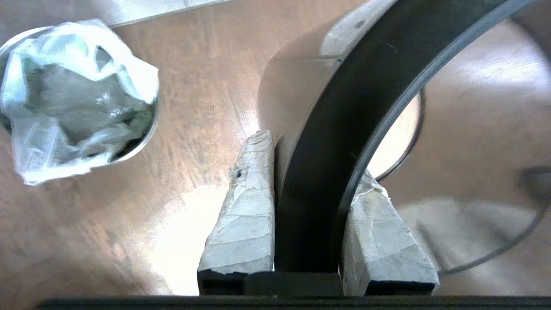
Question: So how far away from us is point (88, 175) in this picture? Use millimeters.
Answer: 656 millimeters

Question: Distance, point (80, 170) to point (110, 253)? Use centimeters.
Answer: 42 centimeters

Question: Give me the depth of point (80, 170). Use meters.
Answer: 0.39 meters

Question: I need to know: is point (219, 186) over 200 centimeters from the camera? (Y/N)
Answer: N

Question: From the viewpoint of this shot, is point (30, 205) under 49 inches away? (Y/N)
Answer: Y

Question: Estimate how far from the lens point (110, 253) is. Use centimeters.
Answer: 71 centimeters

